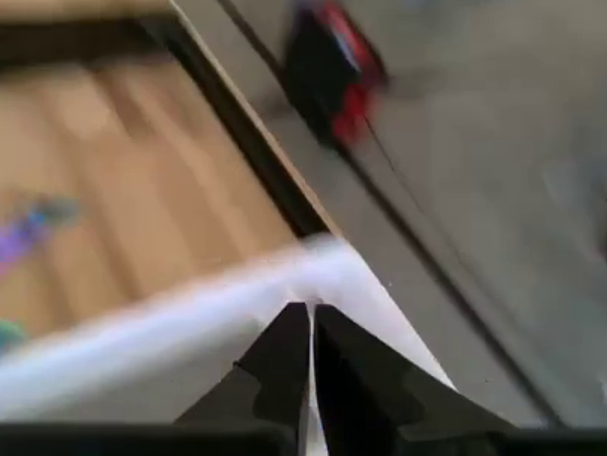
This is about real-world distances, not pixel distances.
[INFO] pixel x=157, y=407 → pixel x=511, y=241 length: 1.97 m
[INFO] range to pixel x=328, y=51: 1.88 m
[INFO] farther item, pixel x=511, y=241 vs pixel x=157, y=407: pixel x=511, y=241
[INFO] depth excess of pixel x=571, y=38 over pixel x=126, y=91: 2.96 m
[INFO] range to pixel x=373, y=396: 0.07 m
